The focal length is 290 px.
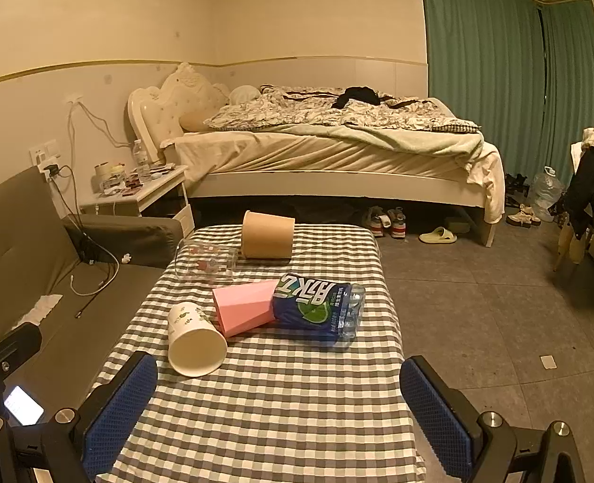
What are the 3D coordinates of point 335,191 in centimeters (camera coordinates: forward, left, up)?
(152.8, -20.5, 26.4)

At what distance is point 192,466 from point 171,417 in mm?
67

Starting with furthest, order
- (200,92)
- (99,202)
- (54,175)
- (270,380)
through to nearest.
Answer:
(200,92), (99,202), (54,175), (270,380)

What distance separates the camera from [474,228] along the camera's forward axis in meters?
1.646

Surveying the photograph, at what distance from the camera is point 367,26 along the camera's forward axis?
221.8 cm

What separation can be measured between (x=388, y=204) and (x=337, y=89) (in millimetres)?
1204

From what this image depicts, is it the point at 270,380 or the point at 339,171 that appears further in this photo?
the point at 339,171

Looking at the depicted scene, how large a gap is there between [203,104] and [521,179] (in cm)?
328.3

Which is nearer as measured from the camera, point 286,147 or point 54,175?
point 54,175

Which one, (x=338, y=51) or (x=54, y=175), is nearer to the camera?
(x=54, y=175)

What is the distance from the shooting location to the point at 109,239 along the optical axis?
0.917 m

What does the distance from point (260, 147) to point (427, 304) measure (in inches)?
44.11

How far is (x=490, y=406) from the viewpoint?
0.685 m

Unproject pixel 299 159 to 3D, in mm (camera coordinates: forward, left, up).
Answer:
(1481, -14, 426)

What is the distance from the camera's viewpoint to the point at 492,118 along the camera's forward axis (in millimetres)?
2441

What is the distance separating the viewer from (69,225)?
906 mm

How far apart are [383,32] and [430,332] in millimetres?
2708

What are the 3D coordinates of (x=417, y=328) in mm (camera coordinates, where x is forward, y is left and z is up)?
(1028, -473, -324)

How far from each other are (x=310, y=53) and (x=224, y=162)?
1.755m

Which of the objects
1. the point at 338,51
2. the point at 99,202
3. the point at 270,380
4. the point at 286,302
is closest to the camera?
the point at 270,380

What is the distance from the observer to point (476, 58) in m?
2.173

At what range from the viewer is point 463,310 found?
108.8 cm

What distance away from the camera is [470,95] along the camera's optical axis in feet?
7.844
